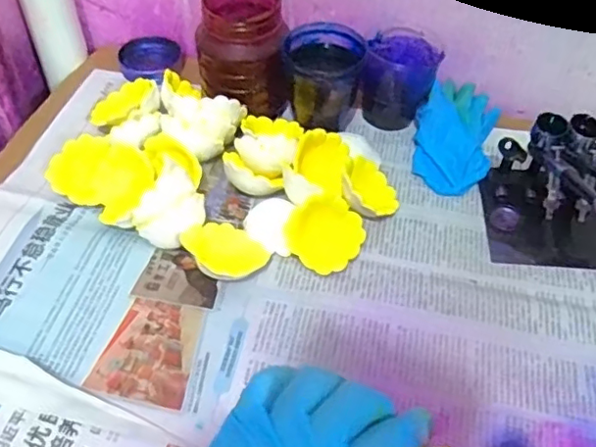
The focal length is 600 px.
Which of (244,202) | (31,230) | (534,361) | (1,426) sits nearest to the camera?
(1,426)

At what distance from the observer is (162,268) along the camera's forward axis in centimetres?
45.3

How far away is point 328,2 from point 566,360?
37.9 cm

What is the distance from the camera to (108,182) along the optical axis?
0.489 meters

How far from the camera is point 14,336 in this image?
40.5 cm

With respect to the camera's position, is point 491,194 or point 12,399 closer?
point 12,399

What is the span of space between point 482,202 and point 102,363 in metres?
0.330

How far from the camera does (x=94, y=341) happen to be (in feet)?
1.353

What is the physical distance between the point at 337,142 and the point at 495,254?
15.7cm

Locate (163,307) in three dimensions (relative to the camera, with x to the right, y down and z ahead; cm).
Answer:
(-9.7, 6.0, 42.9)

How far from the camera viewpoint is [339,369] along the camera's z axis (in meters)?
0.402

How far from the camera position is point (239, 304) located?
0.431m

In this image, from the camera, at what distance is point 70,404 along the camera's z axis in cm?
38.2

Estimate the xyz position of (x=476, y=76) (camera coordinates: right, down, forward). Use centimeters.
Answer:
(17.6, -14.5, 58.8)

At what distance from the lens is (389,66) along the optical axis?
523 mm

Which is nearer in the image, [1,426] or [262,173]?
[1,426]

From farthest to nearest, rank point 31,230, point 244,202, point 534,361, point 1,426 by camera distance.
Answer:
point 244,202, point 31,230, point 534,361, point 1,426

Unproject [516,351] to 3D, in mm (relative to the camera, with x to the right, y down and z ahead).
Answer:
(151, 89, 414)

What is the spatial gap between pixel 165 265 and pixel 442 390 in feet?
0.724

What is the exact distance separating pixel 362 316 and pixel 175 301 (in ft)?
0.443

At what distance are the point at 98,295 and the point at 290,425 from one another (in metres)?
0.228

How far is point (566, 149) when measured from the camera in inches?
18.13

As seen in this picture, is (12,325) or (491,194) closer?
(12,325)
